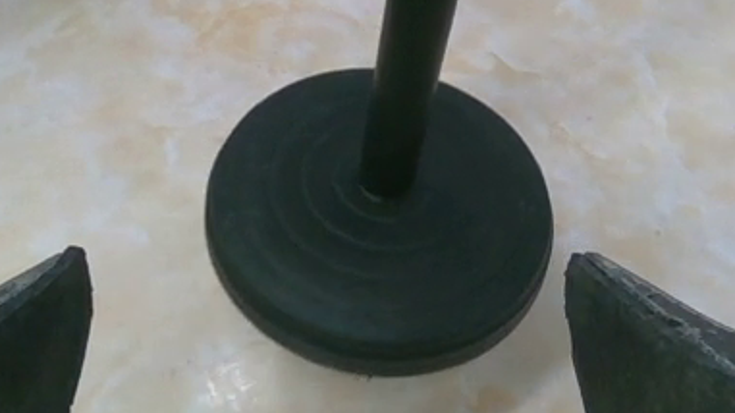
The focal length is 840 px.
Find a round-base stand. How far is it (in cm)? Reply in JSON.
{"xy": [386, 284], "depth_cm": 24.2}
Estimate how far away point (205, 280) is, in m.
0.319
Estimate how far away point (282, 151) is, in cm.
26.9
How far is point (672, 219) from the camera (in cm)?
31.8
